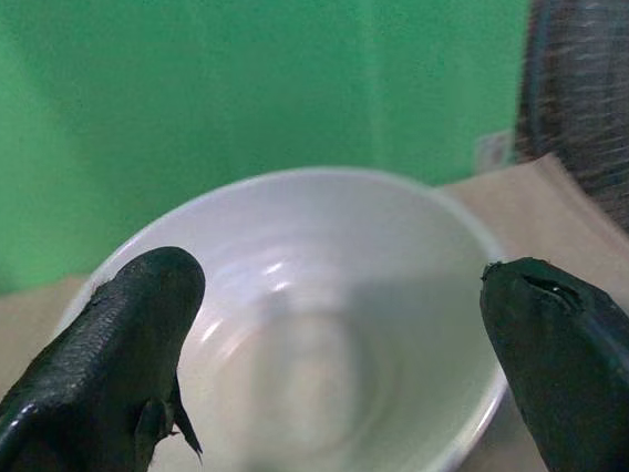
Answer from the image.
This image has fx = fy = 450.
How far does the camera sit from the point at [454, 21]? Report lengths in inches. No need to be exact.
9 inches
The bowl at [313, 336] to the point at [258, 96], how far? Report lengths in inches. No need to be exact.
5 inches
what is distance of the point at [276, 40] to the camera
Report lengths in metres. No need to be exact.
0.23 metres
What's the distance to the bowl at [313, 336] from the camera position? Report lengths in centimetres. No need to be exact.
20 centimetres
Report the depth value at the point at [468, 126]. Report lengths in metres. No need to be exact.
0.27 metres
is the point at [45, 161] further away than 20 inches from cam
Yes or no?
No
